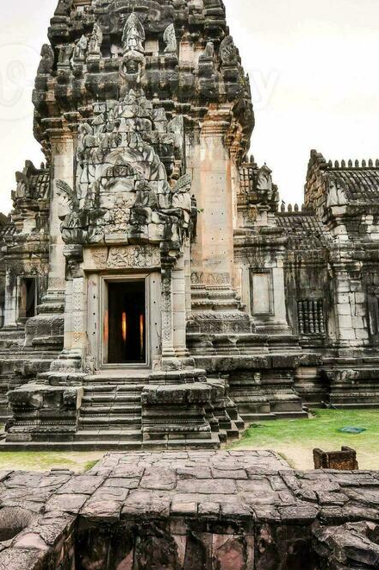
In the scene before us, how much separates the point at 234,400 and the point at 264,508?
679 cm

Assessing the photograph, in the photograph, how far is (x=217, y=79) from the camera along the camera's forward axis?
13031 millimetres

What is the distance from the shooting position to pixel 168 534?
3619mm

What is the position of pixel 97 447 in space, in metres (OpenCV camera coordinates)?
(-1.63, 2.87, 7.58)

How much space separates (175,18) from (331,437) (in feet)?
43.5

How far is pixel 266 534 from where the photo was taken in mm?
3625

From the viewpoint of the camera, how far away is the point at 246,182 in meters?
15.0

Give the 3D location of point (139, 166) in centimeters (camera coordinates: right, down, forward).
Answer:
(-110, -260, 971)

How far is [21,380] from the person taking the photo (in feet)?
33.5

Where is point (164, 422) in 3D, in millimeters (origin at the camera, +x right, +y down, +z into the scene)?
(-450, 2498, 7827)

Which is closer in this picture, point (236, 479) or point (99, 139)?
point (236, 479)

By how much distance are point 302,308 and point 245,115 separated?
652 centimetres

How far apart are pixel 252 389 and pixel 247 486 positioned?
6.33m

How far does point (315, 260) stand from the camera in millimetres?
14866

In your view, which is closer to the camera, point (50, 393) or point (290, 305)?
point (50, 393)

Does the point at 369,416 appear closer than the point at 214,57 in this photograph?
Yes

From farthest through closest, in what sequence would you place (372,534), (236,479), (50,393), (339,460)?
(50,393), (339,460), (236,479), (372,534)

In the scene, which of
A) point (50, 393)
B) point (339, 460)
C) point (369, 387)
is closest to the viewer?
point (339, 460)

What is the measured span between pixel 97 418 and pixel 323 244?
10.3 m

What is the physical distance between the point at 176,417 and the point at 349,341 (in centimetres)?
809

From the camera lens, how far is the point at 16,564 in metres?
2.73

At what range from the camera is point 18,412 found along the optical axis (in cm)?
812

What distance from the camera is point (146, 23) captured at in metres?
14.0
